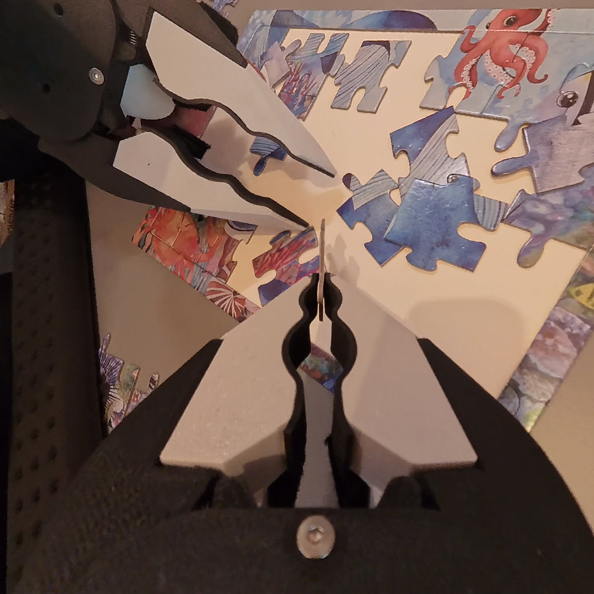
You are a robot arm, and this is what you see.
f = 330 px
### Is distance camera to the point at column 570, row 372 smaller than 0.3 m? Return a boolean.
True

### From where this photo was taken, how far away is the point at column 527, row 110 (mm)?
Approximately 150 mm.

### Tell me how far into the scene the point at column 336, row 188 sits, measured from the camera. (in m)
Roughly 0.196 m from the viewpoint.

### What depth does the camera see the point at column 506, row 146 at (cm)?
That's 15.1 cm.

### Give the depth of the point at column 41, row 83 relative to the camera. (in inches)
Estimated at 6.2 in.

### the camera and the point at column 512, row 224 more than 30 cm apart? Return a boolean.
False

